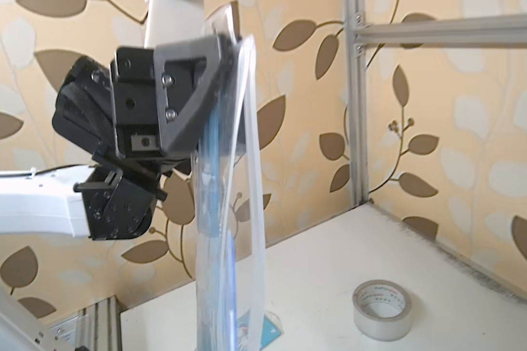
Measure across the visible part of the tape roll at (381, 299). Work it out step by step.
True size ~ 10.2 cm
Opposite edges: (382, 280), (382, 340)
Size in pixels = 340 - 280 = 60 px
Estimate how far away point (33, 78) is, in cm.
60.9
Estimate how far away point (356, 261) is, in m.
0.732
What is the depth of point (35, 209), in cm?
32.0
